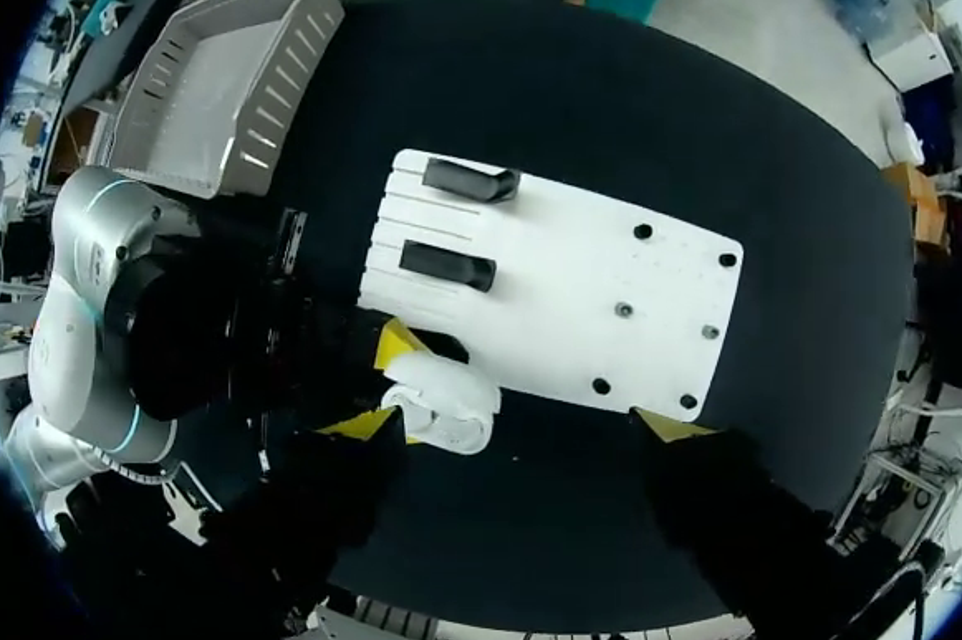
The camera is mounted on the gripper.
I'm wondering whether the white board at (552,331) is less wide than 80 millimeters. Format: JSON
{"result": false}
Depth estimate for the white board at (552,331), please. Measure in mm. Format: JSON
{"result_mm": 256}
